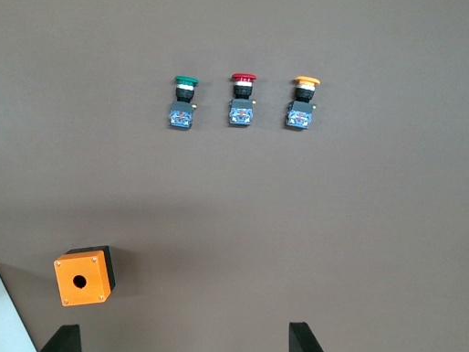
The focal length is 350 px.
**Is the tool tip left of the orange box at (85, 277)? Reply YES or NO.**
NO.

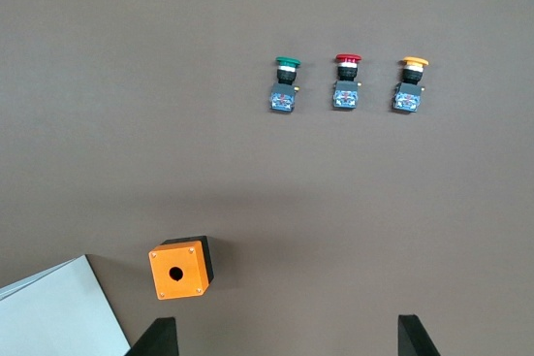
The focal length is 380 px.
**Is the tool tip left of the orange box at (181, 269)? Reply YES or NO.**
NO.

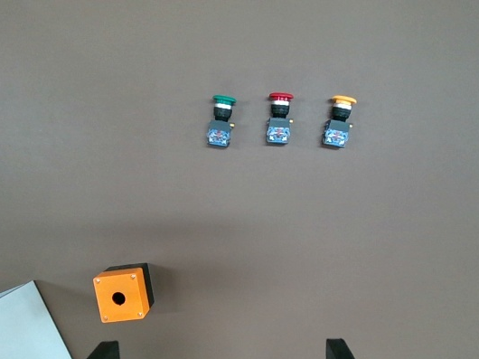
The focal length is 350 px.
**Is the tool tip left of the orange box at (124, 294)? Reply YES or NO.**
NO.

